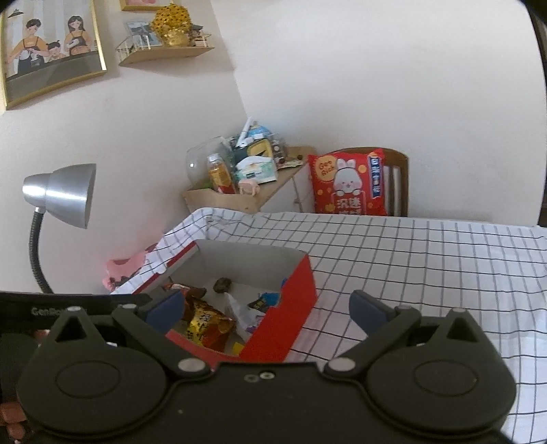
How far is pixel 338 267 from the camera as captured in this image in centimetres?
51.6

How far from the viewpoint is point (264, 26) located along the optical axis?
968 mm

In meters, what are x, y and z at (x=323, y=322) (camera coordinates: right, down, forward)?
(0.092, 0.152, 0.404)

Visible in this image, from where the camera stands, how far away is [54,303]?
0.103 metres

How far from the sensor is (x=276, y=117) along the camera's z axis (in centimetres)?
125.0

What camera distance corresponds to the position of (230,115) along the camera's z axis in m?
1.200

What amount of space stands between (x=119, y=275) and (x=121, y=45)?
0.826 metres

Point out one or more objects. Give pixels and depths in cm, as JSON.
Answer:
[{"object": "silver desk lamp", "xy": [64, 194], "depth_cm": 35.9}, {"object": "red bunny cushion", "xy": [348, 185], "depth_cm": 109.9}]

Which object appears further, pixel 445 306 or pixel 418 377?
pixel 445 306

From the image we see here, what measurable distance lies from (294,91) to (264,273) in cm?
101.3

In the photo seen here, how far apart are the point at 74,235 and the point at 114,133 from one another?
363 millimetres

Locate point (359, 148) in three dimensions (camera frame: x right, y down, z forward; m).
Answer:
(0.434, -0.405, 1.116)

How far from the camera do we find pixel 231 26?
1.024 m

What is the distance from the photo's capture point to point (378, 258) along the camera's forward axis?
0.499 m

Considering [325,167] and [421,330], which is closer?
[421,330]

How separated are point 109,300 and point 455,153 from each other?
129.0cm

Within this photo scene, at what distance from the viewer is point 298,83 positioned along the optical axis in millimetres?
1088
